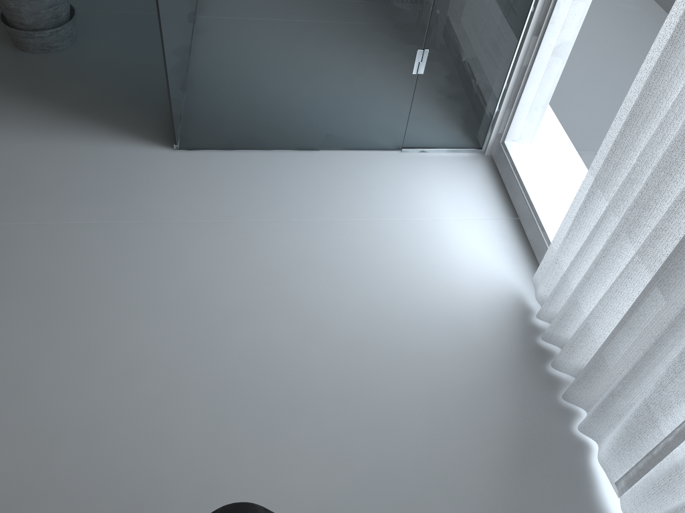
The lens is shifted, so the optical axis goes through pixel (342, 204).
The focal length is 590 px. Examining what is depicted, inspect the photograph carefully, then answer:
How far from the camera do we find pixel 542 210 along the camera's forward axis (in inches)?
77.0

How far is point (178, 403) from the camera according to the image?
4.87 ft

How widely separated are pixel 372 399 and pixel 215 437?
0.41 meters

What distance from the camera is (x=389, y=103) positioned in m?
2.11

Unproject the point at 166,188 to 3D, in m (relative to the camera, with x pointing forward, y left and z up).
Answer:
(2.01, 0.60, 0.05)

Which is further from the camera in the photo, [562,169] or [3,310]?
[562,169]

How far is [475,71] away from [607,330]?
989 mm

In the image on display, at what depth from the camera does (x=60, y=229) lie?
184cm

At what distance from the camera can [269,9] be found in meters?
1.80

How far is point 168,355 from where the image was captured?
1.57 metres

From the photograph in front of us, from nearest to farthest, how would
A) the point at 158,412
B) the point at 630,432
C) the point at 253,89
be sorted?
1. the point at 630,432
2. the point at 158,412
3. the point at 253,89

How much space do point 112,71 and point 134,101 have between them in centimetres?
24

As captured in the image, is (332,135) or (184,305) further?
(332,135)

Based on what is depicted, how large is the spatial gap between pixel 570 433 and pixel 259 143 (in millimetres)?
1372

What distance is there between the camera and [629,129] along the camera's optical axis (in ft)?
4.22

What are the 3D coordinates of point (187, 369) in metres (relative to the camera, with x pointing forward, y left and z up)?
(1.55, 0.41, -0.43)

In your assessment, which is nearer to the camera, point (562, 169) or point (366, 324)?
point (366, 324)

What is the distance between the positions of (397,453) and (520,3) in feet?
4.58

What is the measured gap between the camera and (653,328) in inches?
50.8

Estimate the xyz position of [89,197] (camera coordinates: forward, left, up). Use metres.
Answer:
(1.95, 0.83, 0.02)

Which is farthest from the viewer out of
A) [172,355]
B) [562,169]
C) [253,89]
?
[253,89]

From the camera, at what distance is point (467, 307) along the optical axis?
178 cm

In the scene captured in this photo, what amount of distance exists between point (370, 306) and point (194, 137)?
2.95 ft
